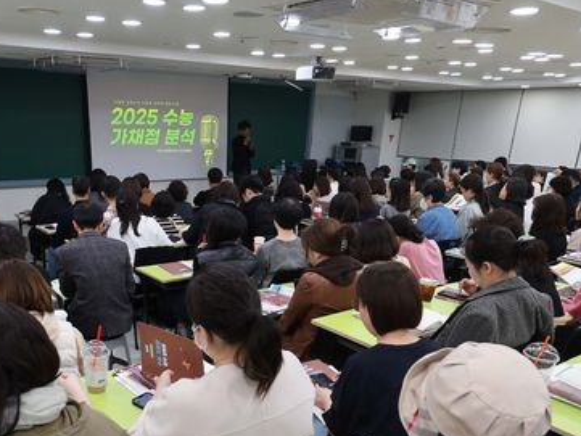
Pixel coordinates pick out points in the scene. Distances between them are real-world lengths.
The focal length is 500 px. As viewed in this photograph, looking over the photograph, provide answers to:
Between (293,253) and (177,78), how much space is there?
792 centimetres

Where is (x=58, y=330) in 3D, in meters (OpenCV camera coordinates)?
(-1.07, 0.52, 2.14)

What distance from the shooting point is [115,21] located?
5576mm

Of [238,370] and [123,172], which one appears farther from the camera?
[123,172]

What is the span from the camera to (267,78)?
1194cm

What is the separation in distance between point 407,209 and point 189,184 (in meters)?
6.57

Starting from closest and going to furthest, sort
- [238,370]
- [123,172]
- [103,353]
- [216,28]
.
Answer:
[238,370] → [103,353] → [216,28] → [123,172]

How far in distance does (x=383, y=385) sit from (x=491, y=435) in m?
0.91

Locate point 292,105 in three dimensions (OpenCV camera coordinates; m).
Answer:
(-0.06, -2.97, 13.76)

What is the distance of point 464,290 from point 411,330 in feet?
6.72

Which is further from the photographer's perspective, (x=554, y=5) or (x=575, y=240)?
(x=575, y=240)

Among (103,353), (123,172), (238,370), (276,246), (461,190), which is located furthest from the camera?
(123,172)

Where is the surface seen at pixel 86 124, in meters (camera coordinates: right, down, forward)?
(-4.09, -1.85, 9.61)

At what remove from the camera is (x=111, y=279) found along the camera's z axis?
3.48 m

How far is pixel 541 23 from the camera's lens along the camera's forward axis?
5.37 m

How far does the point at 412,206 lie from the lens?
25.6ft

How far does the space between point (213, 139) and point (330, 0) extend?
790cm

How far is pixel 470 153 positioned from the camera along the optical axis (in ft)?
48.7

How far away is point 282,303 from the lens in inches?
136

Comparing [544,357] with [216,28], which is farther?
[216,28]

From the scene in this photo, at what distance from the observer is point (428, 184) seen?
5947mm

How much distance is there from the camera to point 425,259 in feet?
14.2

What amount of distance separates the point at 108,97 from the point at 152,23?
14.9 ft
